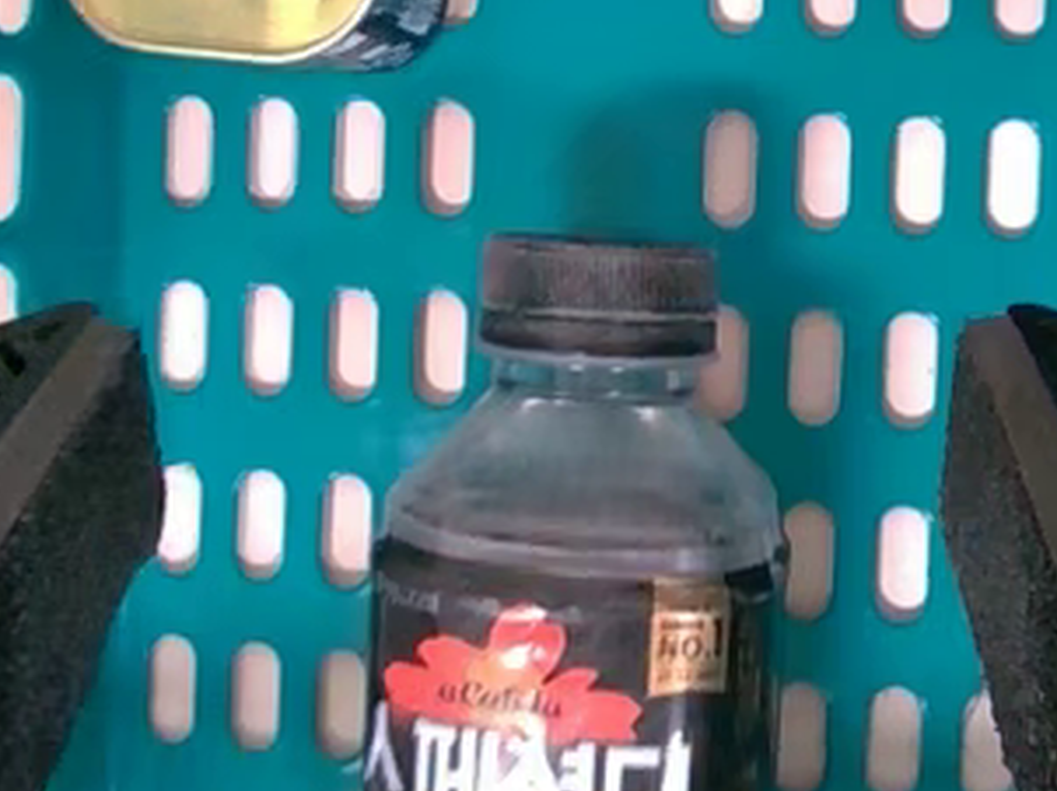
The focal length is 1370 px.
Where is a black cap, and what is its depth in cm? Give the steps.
Pixel: (554, 292)
Edge pixels: (480, 289), (714, 308)
Size in the image = sqrt((714 - 480)^2 + (308 - 289)^2) = 235 px
Real size: about 3.8 cm
Depth = focal length * real size / size in the image = 1370 * 3.8 / 235 = 22.2 cm
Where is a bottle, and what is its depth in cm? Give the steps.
Pixel: (579, 565)
Edge pixels: (374, 654), (769, 674)
Size in the image = sqrt((769 - 374)^2 + (674 - 654)^2) = 396 px
Real size: about 6.0 cm
Depth = focal length * real size / size in the image = 1370 * 6.0 / 396 = 20.8 cm
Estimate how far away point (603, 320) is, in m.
0.21
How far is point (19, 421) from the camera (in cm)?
10.0
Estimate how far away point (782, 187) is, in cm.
26.6
